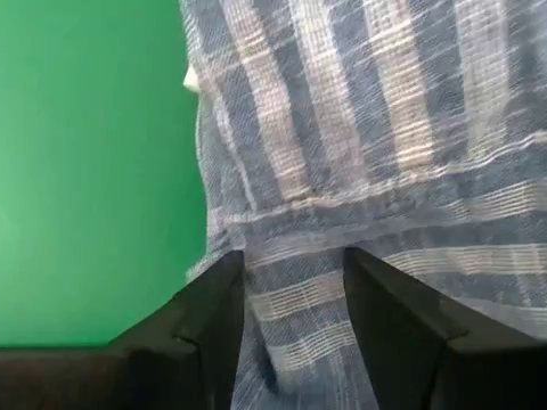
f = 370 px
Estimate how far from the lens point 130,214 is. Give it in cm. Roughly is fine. 15 cm.
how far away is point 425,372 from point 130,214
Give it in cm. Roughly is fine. About 13 cm apart.
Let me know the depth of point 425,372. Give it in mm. About 65 mm from the camera.
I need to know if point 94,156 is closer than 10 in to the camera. yes
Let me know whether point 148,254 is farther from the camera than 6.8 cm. yes
